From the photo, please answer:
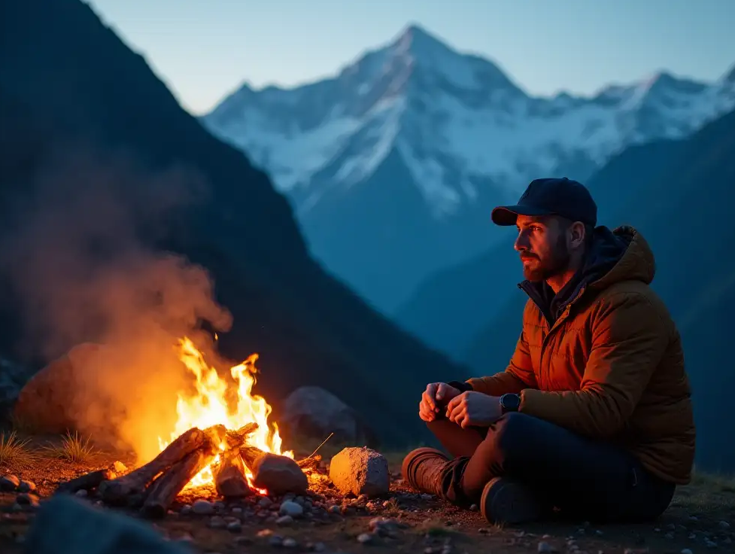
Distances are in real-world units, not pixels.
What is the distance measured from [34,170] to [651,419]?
140ft

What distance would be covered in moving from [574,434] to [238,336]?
131 ft

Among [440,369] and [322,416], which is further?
[440,369]

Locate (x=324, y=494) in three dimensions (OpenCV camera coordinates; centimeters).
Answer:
(-33, 166, 608)

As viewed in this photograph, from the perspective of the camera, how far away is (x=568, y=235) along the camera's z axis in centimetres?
539

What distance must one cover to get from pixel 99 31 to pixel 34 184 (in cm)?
2992

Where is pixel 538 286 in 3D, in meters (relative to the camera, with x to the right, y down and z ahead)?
(1.21, 0.07, 5.63)

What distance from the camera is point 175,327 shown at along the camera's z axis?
10.1m

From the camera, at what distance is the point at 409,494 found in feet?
20.8

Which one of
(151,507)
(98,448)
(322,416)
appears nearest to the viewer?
(151,507)

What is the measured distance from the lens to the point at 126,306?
28.8 m

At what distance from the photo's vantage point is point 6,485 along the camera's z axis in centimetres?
529

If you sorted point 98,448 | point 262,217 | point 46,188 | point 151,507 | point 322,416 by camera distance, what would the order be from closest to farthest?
point 151,507
point 98,448
point 322,416
point 46,188
point 262,217

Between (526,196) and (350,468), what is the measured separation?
2.50 m

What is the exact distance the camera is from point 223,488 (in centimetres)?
556

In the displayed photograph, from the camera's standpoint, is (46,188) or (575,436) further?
(46,188)

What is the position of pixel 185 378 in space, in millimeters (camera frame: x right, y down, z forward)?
(-1712, 960, 7547)

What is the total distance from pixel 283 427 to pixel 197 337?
11.4ft

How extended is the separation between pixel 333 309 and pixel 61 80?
88.1 feet

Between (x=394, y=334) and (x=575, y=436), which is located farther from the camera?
(x=394, y=334)

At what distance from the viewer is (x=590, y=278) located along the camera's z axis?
521cm

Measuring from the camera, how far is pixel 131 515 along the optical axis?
489 centimetres

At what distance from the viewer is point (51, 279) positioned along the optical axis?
1421 inches
